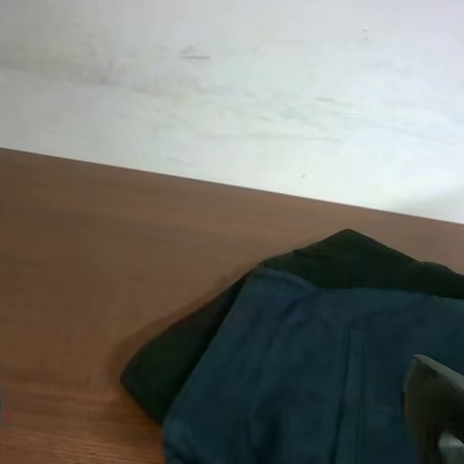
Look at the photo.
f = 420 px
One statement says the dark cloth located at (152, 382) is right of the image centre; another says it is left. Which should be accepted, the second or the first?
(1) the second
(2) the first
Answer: (1) the second
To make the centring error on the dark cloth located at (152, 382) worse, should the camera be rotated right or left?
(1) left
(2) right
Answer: (2) right
